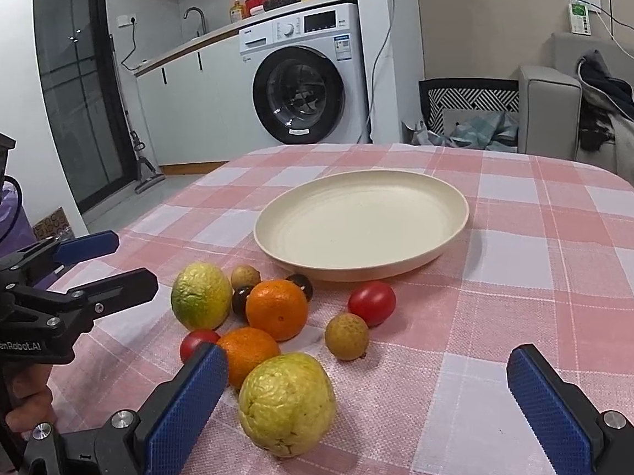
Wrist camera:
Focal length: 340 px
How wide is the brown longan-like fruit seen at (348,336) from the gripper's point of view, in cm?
~2.8cm
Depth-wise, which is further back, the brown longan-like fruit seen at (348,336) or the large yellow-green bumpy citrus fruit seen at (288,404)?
The brown longan-like fruit
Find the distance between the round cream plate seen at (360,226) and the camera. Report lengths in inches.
~12.8in
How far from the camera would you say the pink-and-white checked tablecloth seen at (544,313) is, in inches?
~8.3in
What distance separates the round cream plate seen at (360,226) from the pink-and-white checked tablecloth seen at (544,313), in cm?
~18.6cm
